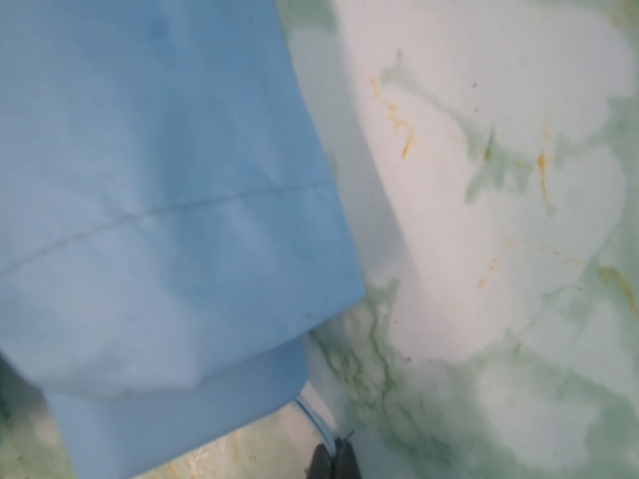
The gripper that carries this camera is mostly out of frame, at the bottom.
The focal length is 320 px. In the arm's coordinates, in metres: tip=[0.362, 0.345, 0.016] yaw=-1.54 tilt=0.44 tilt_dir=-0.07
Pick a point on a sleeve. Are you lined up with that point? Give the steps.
Sleeve: at (89, 170)
Spot straight below the gripper: (322, 462)
Offset right in the image ≈ -0.040 m
Offset up in the image ≈ 0.068 m
Image right, in the arm's axes = (cos(yaw), sin(yaw)) = (cos(-1.54), sin(-1.54)) = (0.031, -1.000)
Image up, in the arm's axes = (-sin(yaw), cos(yaw)) = (1.000, 0.031)
Move = offset right × image right + offset up × image up = -0.040 × (0.031, -1.000) + 0.068 × (1.000, 0.031) = (0.067, 0.042) m
Goal = tip + move = (0.362, 0.345) + (0.067, 0.042) = (0.429, 0.387) m
Distance to move = √(0.067² + 0.042²) = 0.079 m
Lined up (within 0.02 m)? 0.079 ≥ 0.02, so no
